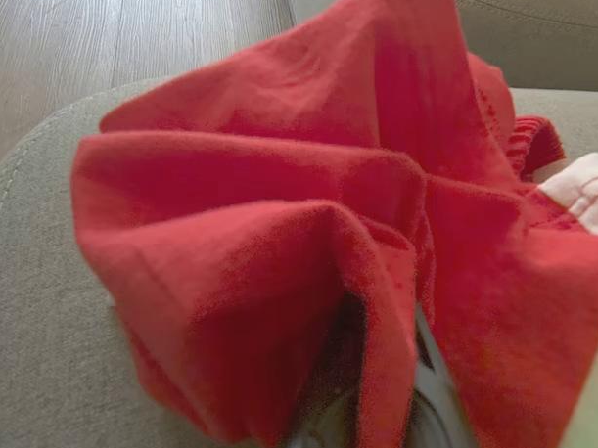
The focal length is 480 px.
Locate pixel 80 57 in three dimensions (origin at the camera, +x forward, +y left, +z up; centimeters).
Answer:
(83.9, 34.7, 26.9)

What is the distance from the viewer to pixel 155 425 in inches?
6.11

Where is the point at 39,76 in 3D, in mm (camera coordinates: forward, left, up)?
(793, 386, 222)

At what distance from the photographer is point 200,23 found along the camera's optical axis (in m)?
0.946

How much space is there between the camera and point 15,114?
73.6 cm

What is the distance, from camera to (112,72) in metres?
0.822

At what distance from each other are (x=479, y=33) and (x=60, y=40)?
72.5 centimetres

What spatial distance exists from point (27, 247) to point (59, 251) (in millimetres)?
13

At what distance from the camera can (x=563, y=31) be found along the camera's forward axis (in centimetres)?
39.9

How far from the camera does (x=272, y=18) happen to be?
0.996 meters

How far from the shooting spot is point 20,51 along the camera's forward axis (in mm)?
827

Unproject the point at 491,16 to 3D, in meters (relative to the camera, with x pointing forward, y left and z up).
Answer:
(0.396, -0.165, 0.178)

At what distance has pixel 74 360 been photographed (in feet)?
0.577

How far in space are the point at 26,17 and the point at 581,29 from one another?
0.877m

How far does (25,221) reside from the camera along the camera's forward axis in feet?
0.705
